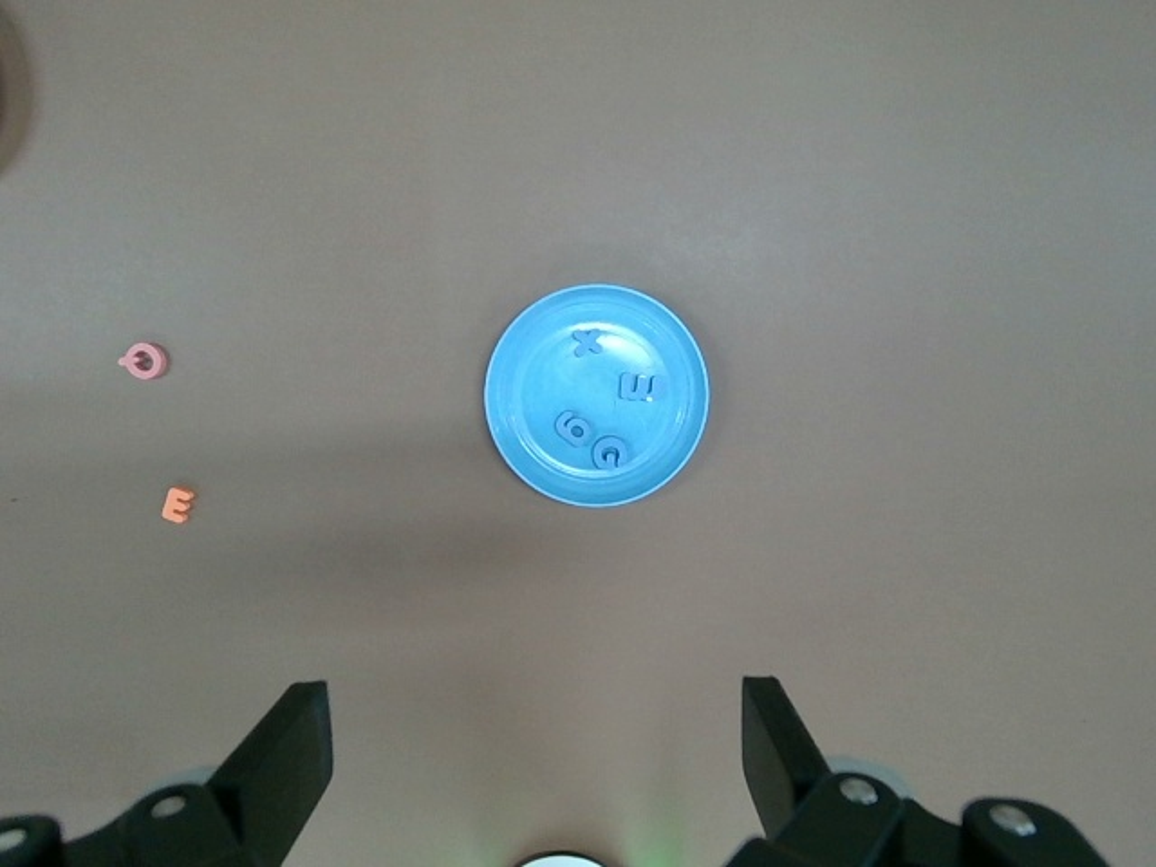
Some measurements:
How broad is the blue plate located at (596, 378)? (Unit: cm) Say it as you would aloud.
Twenty centimetres
